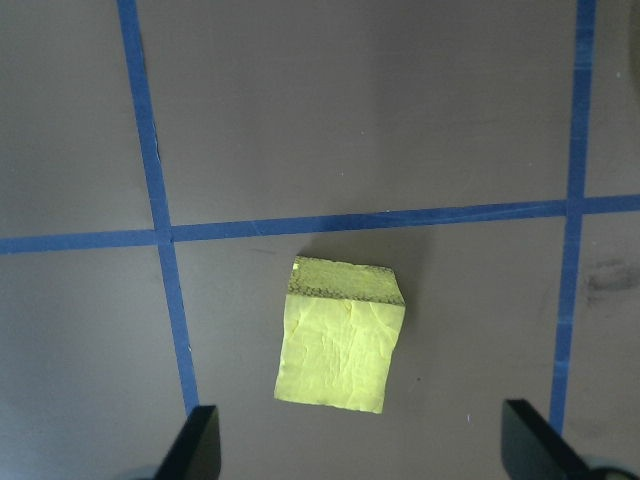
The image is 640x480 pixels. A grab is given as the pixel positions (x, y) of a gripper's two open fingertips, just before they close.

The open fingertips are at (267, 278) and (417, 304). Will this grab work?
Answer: Yes

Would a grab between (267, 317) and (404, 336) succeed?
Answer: Yes

